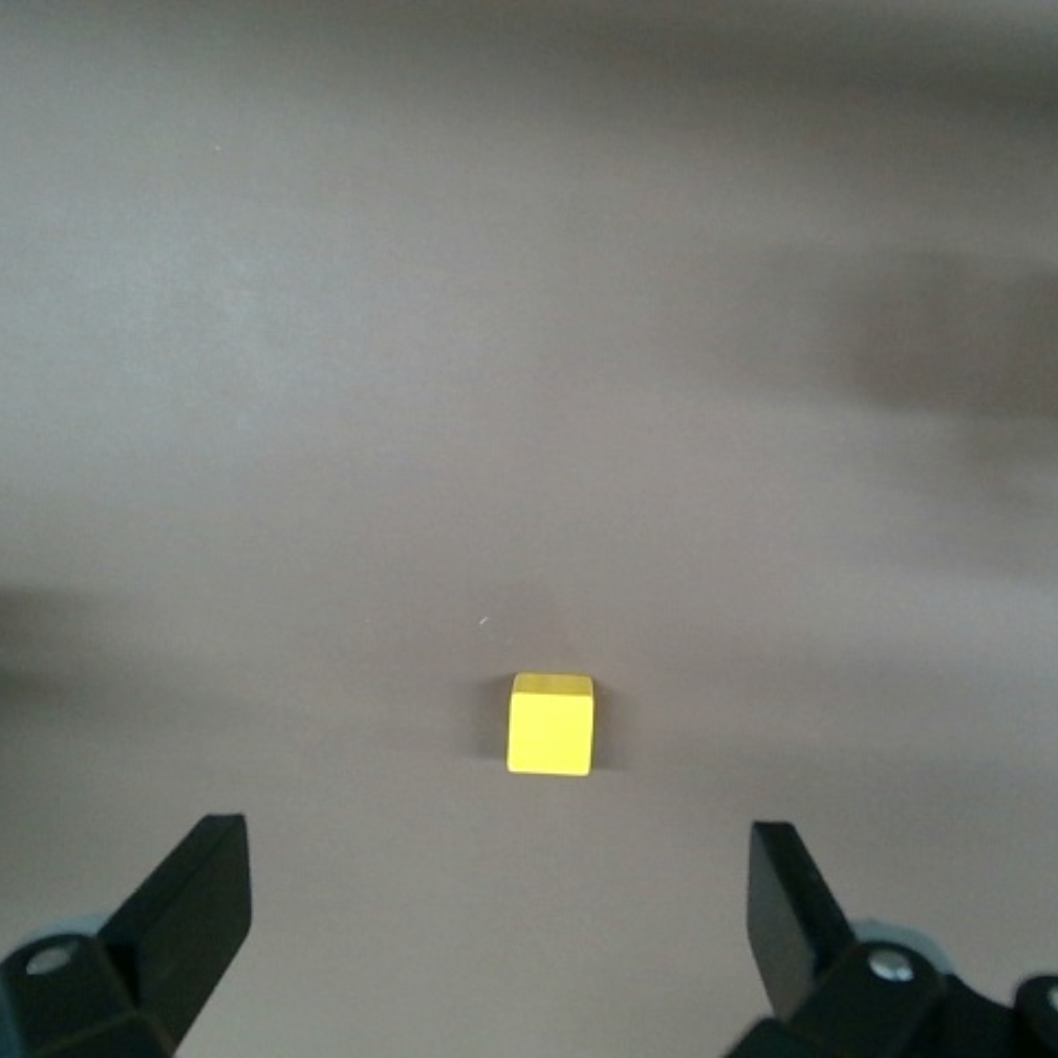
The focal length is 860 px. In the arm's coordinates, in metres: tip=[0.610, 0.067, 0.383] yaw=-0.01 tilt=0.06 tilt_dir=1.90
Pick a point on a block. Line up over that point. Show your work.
Block: pixel (552, 726)
Going straight down, the gripper lands at: (553, 589)
Error right in the image ≈ 0.000 m
Error up in the image ≈ -0.076 m
Image right, in the arm's axes = (cos(yaw), sin(yaw)) = (cos(-0.01), sin(-0.01)) = (1.000, -0.010)
Image up, in the arm's axes = (-sin(yaw), cos(yaw)) = (0.010, 1.000)
Move = error right * image right + error up * image up = 0.000 * (1.000, -0.010) + (-0.076) * (0.010, 1.000) = (-0.001, -0.076) m
New position = tip + move = (0.610, 0.067) + (-0.001, -0.076) = (0.609, -0.009) m
Length of the move = sqrt((-0.001)^2 + (-0.076)^2) = 0.076 m
Lined up before moving (within 0.02 m)? 0.076 >= 0.02, so no
